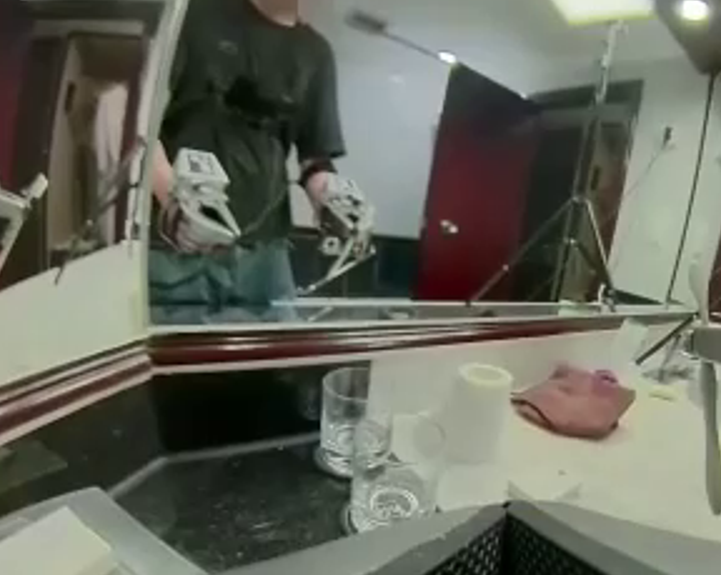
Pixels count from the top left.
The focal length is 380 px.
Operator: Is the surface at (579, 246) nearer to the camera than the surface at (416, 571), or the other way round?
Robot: The surface at (416, 571)
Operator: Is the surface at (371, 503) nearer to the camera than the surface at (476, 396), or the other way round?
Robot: The surface at (371, 503)
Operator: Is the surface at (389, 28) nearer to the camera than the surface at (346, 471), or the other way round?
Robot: The surface at (346, 471)
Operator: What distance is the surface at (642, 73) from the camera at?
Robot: 1.392 metres
